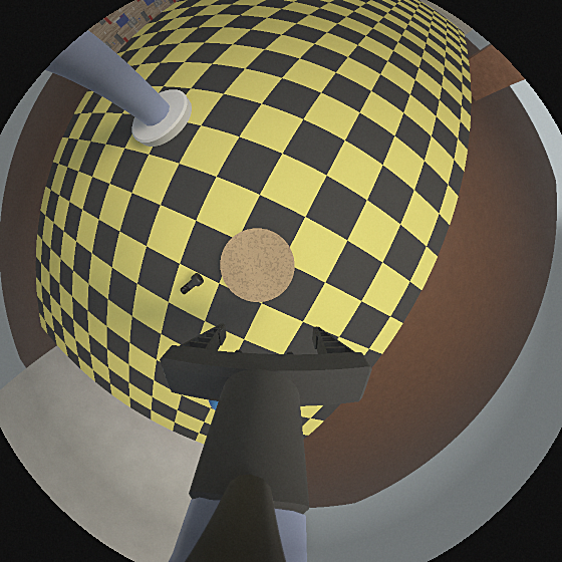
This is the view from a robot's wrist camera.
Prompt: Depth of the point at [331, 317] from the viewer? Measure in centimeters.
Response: Estimated at 25.0 cm.

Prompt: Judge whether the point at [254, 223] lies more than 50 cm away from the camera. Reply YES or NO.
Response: NO

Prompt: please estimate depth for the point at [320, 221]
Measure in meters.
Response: The depth is 0.220 m.

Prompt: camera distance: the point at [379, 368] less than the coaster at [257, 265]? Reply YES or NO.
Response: NO

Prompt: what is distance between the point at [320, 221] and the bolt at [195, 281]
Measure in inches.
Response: About 6.4 in apart.

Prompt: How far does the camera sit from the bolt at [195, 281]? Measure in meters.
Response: Depth: 0.217 m.

